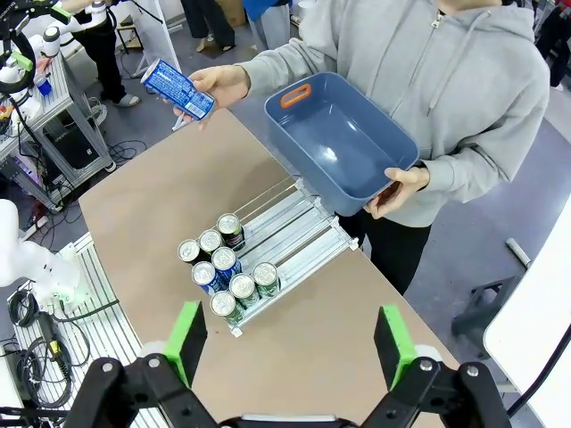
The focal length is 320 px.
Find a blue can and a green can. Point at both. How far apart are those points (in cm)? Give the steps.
Blue can: pixel (227, 263), depth ≈ 65.7 cm
Green can: pixel (266, 278), depth ≈ 64.3 cm
Gap across the image ≈ 8.7 cm
Depth gap = 65.7 - 64.3 = 1.4 cm
Distance = √(gap across the image² + depth gap²) = √(8.7² + 1.4²) = 8.8 cm
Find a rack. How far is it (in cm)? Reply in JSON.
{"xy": [292, 234], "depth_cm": 82.9}
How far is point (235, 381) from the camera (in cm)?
67.8
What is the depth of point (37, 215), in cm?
186.2
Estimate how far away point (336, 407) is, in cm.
64.3
